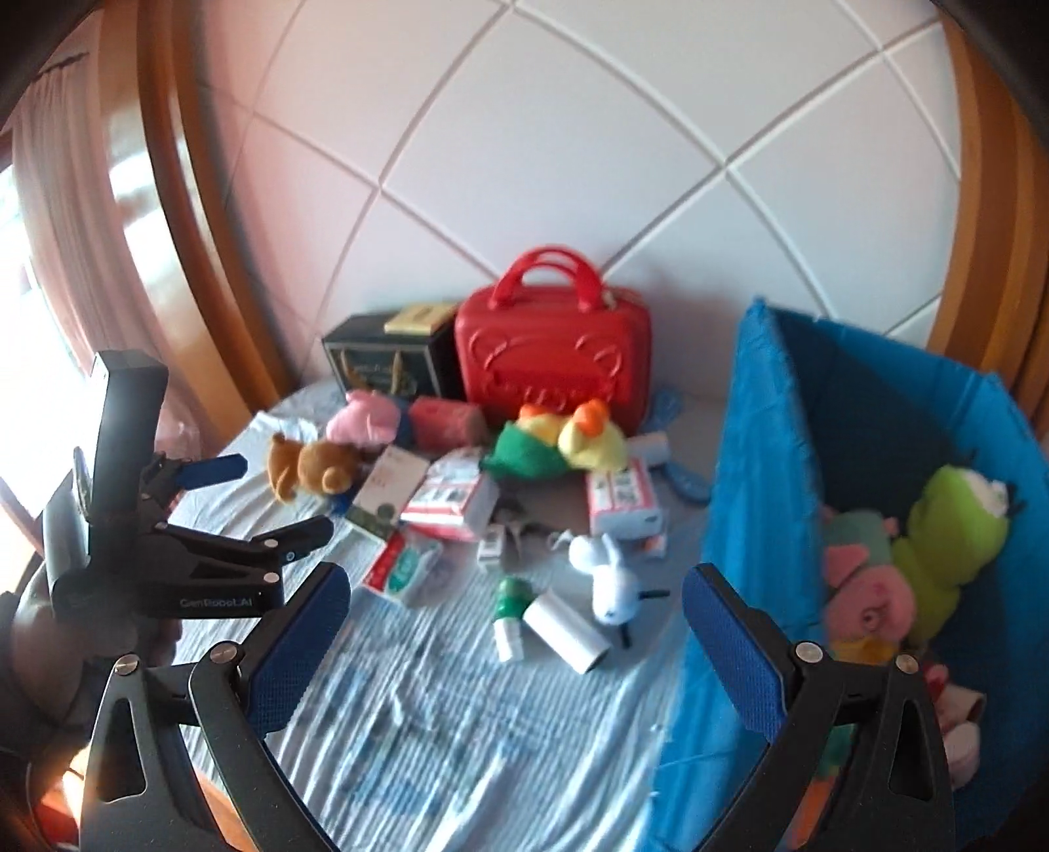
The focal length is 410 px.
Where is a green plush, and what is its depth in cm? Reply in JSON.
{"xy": [518, 453], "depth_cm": 52.7}
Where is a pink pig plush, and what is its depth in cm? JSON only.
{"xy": [369, 421], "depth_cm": 56.5}
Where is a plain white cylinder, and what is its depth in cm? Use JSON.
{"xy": [555, 622], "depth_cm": 41.4}
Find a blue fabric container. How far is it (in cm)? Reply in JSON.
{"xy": [843, 418], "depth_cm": 38.1}
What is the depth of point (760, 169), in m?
0.410
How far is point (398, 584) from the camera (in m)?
0.492
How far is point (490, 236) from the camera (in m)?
0.630
